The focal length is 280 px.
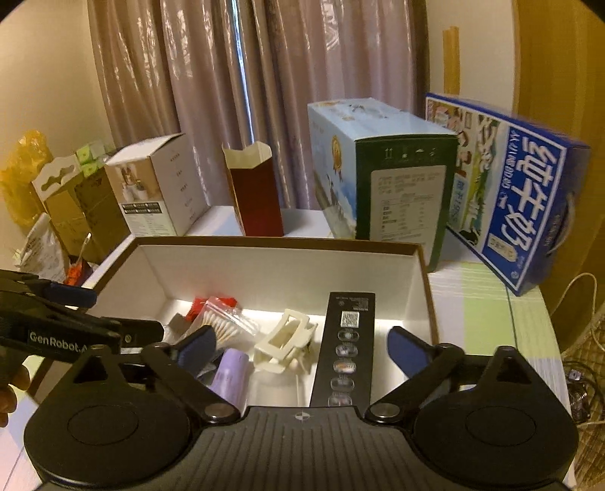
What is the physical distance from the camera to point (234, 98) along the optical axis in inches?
44.78

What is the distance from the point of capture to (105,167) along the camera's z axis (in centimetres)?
42.4

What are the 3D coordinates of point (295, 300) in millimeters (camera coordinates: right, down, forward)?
(-8, 46, 330)

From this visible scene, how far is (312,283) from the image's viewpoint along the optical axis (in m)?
0.31

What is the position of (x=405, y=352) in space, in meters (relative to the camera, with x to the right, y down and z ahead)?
(0.043, 0.038, 0.107)

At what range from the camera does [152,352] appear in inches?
3.17

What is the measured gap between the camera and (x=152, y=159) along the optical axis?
0.41 m

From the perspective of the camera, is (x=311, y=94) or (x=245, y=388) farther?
(x=311, y=94)

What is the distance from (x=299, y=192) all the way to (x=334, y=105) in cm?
107.1

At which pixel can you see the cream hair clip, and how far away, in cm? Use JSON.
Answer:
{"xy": [286, 342], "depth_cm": 28.5}

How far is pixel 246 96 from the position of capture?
1133 millimetres

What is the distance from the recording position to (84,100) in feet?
3.86

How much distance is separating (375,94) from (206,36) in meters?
0.84

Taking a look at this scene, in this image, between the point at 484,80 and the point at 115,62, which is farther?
the point at 115,62

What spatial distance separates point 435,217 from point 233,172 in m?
0.28

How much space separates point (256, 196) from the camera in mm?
422

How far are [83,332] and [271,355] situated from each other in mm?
175

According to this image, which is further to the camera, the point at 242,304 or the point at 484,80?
the point at 484,80
